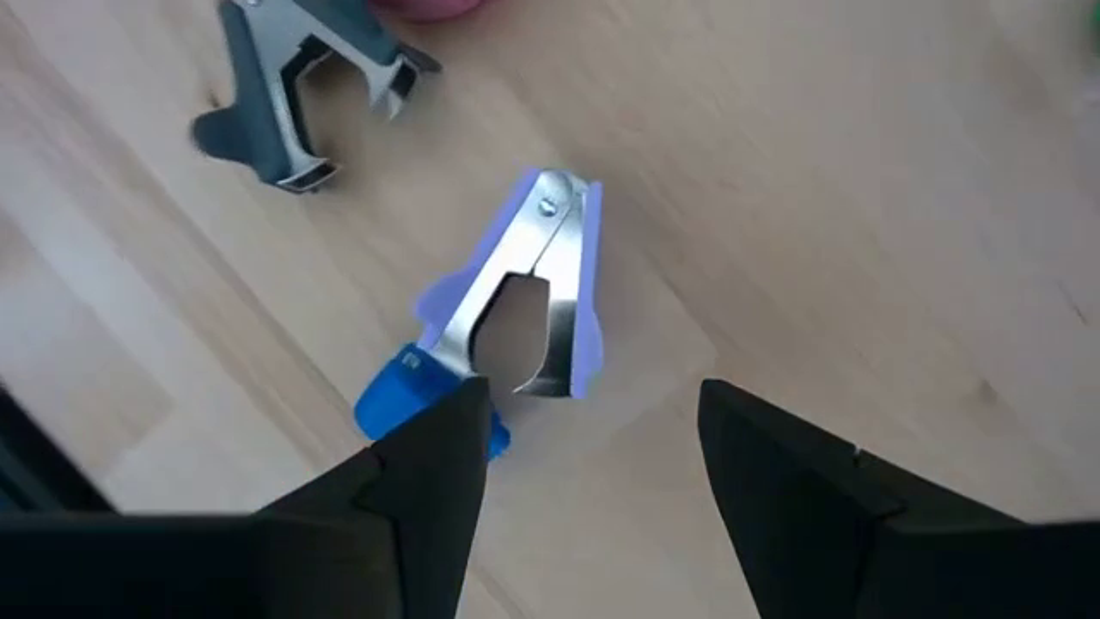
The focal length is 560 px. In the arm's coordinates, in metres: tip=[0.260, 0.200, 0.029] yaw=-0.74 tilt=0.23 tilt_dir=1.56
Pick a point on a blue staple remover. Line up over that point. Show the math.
Blue staple remover: at (514, 310)
Where the gripper would land: (611, 347)
Error right in the image ≈ -0.026 m
Error up in the image ≈ 0.009 m
Image right, in the arm's axes = (cos(yaw), sin(yaw)) = (cos(-0.74), sin(-0.74)) = (0.738, -0.674)
Image up, in the arm's axes = (-sin(yaw), cos(yaw)) = (0.674, 0.738)
Move = error right × image right + error up × image up = -0.026 × (0.738, -0.674) + 0.009 × (0.674, 0.738) = (-0.013, 0.024) m
Goal = tip + move = (0.260, 0.200) + (-0.013, 0.024) = (0.247, 0.224) m
Distance to move = √((-0.013)² + 0.024²) = 0.027 m
Already lined up (within 0.02 m)? 0.027 ≥ 0.02, so no
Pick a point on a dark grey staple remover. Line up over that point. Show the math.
Dark grey staple remover: at (255, 107)
Where the gripper would land: (611, 347)
Error right in the image ≈ -0.083 m
Error up in the image ≈ 0.060 m
Image right, in the arm's axes = (cos(yaw), sin(yaw)) = (cos(-0.74), sin(-0.74)) = (0.738, -0.674)
Image up, in the arm's axes = (-sin(yaw), cos(yaw)) = (0.674, 0.738)
Move = error right × image right + error up × image up = -0.083 × (0.738, -0.674) + 0.060 × (0.674, 0.738) = (-0.021, 0.100) m
Goal = tip + move = (0.260, 0.200) + (-0.021, 0.100) = (0.239, 0.300) m
Distance to move = √((-0.021)² + 0.100²) = 0.102 m
Already lined up (within 0.02 m)? 0.102 ≥ 0.02, so no
